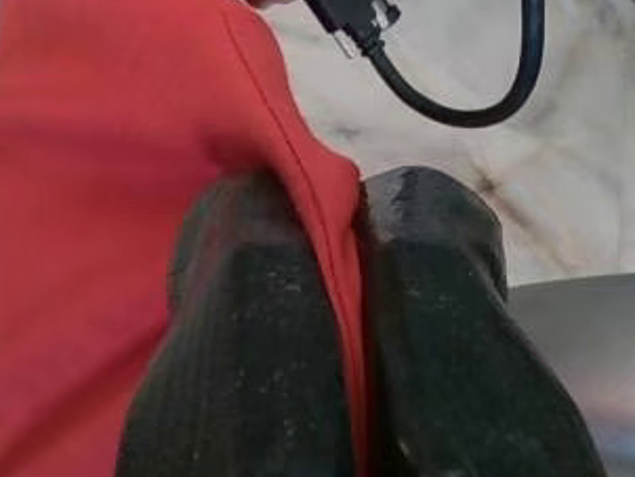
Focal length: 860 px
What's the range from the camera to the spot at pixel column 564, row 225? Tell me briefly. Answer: 122 cm, roughly.
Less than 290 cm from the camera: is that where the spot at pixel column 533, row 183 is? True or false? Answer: true
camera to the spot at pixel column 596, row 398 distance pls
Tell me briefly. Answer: Maybe 33 cm.
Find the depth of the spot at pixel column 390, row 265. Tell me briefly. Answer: Its depth is about 7 cm.
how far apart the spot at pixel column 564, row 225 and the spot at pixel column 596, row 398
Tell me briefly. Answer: Approximately 93 cm.
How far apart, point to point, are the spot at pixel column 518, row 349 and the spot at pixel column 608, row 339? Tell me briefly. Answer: It comes to 29 cm.
